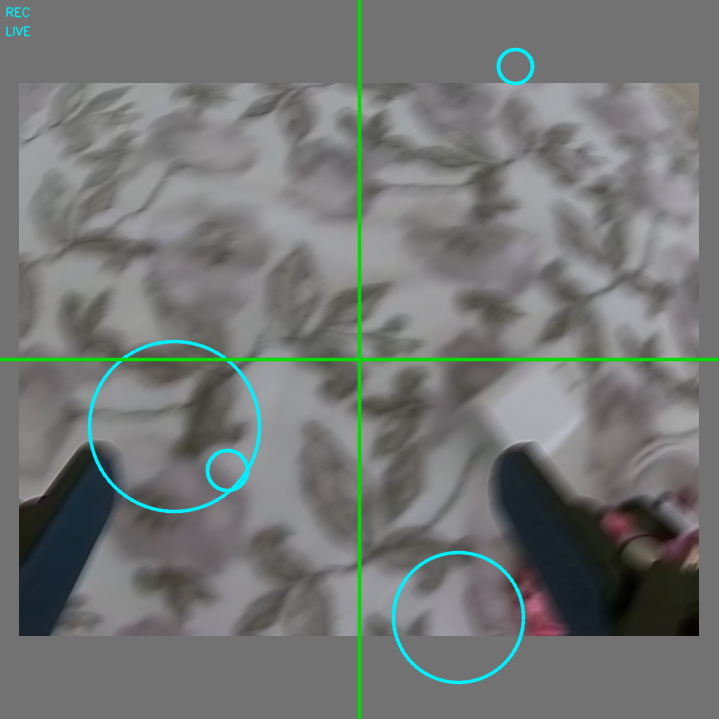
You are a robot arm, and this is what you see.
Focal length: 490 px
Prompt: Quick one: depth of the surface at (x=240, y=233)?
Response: 24.1 cm

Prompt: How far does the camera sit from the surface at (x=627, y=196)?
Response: 28.7 cm

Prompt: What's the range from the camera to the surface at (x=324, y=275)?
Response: 24.0 cm

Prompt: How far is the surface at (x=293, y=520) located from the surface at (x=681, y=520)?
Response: 18.8 cm

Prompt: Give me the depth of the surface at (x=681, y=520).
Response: 19.4 cm

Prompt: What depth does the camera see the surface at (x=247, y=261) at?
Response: 23.6 cm

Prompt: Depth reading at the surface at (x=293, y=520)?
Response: 20.6 cm

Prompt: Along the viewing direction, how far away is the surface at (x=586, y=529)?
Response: 8.3 cm

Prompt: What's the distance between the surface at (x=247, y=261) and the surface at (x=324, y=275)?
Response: 3.9 cm

